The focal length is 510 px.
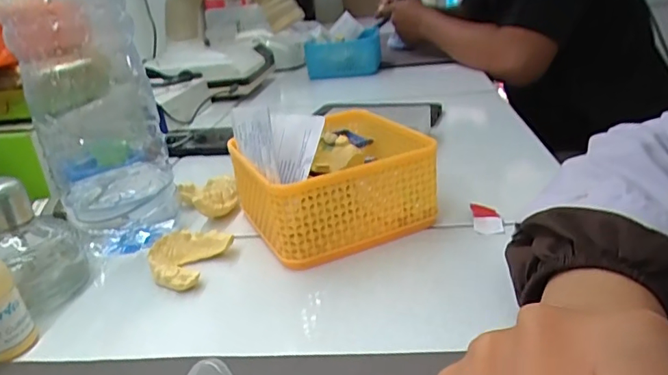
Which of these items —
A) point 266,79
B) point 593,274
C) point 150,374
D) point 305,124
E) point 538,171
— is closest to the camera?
point 593,274

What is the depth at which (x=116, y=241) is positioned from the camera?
41.5 centimetres

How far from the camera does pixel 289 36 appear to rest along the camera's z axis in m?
0.95

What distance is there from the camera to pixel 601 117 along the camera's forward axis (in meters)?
0.94

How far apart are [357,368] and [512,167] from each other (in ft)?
2.93

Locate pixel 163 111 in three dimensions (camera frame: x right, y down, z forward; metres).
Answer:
(-0.220, -0.099, 0.661)

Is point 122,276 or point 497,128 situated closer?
point 122,276

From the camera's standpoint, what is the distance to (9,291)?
0.29 meters

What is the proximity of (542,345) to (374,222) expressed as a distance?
0.782ft

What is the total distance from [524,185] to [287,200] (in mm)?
908

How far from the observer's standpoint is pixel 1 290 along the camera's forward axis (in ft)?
0.94

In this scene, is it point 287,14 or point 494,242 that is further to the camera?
point 287,14

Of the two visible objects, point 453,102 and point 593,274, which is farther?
point 453,102

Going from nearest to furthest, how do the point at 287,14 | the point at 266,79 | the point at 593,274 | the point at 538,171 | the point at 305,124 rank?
the point at 593,274 < the point at 305,124 < the point at 287,14 < the point at 266,79 < the point at 538,171

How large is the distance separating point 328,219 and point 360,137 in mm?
135

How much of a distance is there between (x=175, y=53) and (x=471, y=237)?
0.66 meters

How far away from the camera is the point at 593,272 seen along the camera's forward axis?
22.1 centimetres

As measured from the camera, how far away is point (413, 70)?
0.92 m

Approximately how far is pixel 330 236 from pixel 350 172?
0.05 meters

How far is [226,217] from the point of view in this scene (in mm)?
438

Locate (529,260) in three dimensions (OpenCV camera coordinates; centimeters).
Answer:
(9.6, 3.6, 25.1)

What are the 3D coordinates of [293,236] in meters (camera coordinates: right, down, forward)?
(-0.027, 0.032, 0.338)

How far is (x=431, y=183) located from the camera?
37.4 centimetres
